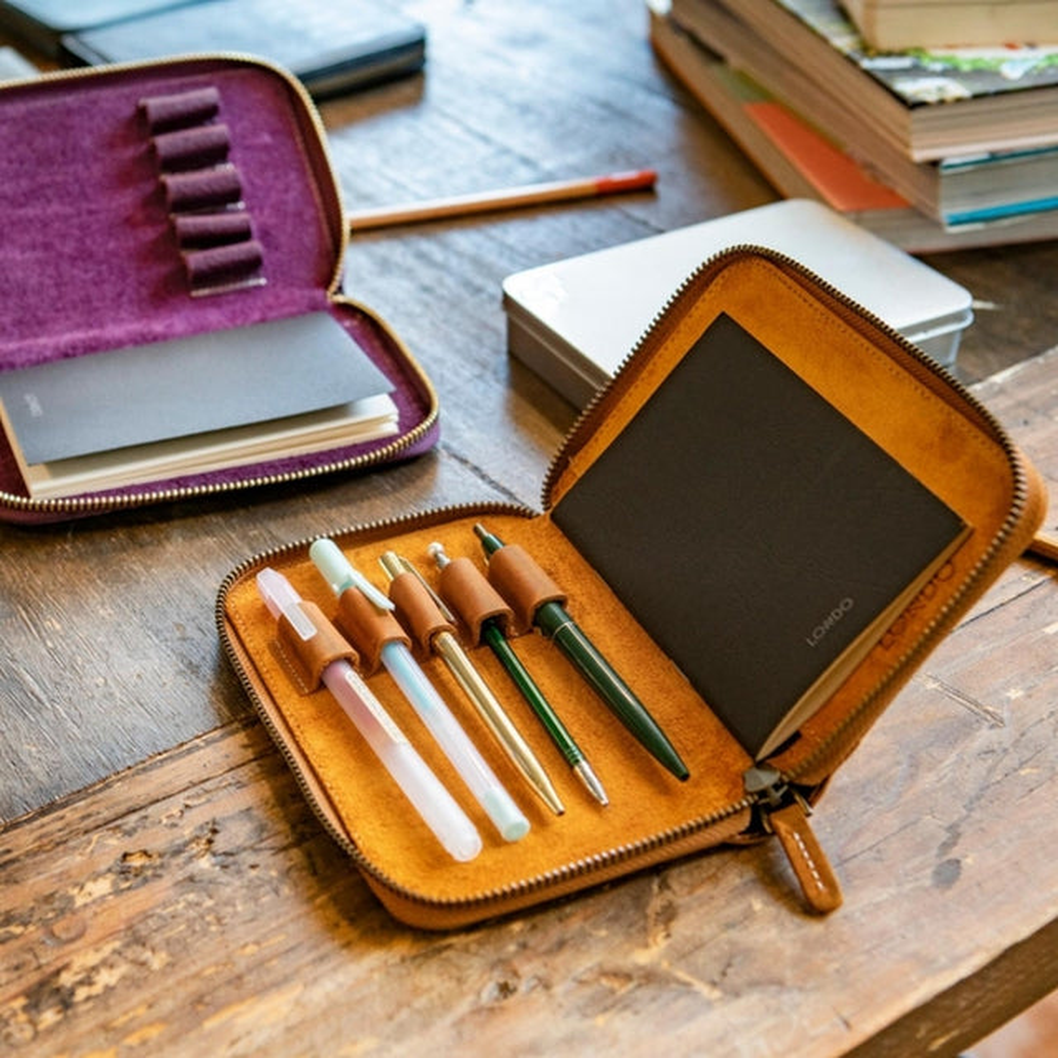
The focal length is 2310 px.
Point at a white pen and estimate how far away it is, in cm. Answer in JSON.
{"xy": [376, 728], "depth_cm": 75.8}
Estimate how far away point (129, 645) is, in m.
0.85
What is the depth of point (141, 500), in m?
0.91
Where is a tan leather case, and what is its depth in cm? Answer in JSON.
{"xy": [686, 718], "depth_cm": 77.1}
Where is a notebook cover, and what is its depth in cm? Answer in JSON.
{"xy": [752, 528], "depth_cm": 77.4}
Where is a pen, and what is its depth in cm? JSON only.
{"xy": [501, 199], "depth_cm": 117.5}
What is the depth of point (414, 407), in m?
0.97
